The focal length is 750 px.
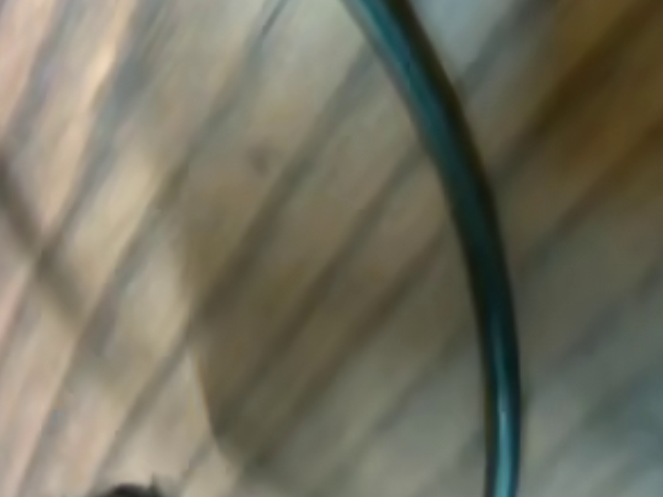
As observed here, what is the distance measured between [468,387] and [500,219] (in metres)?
0.03

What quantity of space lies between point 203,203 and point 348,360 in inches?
1.11

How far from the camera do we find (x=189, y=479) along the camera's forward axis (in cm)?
12.7

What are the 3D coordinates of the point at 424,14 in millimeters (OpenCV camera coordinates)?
(10, -24, 78)

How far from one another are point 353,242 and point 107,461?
64 mm

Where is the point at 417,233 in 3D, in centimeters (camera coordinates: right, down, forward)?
(1.1, -0.2, 9.0)

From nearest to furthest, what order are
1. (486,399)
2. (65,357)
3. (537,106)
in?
(537,106)
(486,399)
(65,357)

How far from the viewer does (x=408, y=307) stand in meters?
0.10

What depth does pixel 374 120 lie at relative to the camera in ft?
0.28

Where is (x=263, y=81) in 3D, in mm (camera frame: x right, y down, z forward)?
(-7, -19, 88)

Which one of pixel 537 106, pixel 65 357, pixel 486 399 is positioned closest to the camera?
pixel 537 106

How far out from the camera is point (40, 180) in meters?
0.11

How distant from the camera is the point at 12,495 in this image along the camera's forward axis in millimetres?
144

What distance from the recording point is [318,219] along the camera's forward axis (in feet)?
0.31

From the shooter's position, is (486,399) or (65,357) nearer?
(486,399)

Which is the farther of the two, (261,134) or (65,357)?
(65,357)

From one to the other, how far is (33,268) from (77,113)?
27 mm

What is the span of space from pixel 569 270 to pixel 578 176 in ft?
0.04

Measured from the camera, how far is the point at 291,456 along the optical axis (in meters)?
0.12

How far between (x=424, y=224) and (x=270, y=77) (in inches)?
0.96

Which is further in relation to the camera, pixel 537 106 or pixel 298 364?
pixel 298 364

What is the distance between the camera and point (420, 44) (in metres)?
0.08

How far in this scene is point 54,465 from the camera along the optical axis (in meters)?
0.14
